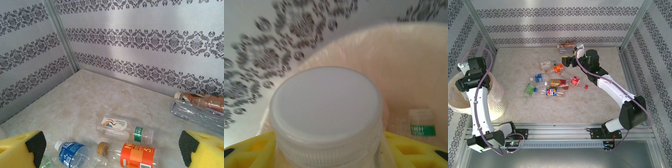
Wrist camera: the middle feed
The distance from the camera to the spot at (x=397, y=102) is 27 cm.
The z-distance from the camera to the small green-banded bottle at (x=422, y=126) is 25 cm.
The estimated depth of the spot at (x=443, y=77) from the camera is 17 cm.
